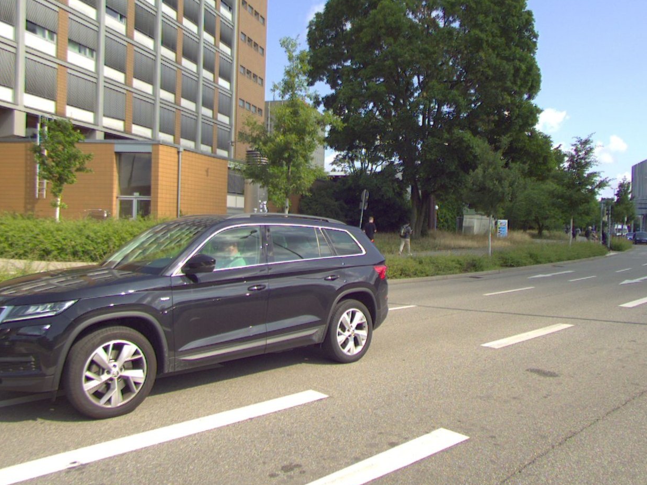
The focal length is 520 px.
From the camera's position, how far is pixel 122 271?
175 inches

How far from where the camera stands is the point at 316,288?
18.6ft

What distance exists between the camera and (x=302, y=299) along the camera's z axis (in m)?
5.56

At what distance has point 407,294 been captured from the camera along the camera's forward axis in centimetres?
1265

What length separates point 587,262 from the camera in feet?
88.6

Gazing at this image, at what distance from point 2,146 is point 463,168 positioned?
26065mm

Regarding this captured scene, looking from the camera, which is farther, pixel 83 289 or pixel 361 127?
pixel 361 127

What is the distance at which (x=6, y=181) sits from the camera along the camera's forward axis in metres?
26.8

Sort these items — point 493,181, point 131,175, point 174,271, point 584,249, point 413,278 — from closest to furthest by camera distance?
point 174,271
point 413,278
point 493,181
point 131,175
point 584,249

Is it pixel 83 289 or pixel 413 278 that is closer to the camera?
pixel 83 289

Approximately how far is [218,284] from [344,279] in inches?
65.2

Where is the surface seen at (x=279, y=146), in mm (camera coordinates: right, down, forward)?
(-1073, -2275, 12730)

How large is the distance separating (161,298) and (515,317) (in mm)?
6984

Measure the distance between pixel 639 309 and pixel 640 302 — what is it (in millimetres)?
1335

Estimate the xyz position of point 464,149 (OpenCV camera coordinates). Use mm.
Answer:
(8388, -5347, 31498)

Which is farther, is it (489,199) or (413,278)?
(489,199)

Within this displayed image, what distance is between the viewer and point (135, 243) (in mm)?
5744

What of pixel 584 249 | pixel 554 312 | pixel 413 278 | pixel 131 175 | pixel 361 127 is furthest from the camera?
pixel 361 127

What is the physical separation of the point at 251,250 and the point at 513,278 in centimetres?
1413

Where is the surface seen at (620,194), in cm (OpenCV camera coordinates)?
(2578, -405, 4631)

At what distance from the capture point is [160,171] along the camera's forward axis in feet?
82.6

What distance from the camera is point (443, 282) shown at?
15.8m

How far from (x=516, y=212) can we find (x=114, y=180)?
55138mm
